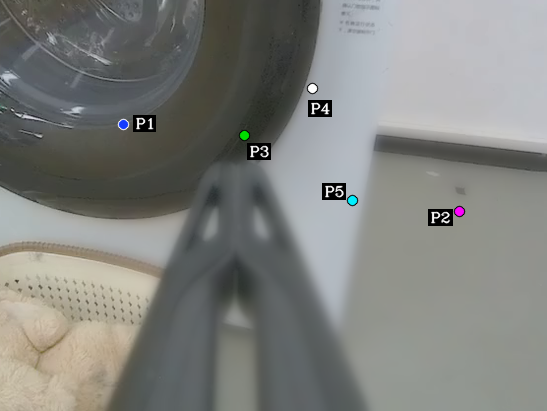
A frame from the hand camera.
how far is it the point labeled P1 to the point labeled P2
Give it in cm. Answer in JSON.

{"result_cm": 68.9}

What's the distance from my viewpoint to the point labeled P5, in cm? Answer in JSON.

{"result_cm": 51.1}

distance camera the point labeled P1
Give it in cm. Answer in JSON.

{"result_cm": 49.4}

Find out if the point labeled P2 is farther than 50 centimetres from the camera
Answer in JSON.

{"result": true}

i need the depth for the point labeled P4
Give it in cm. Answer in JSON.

{"result_cm": 43.4}

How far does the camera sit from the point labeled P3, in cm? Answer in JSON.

{"result_cm": 43.7}

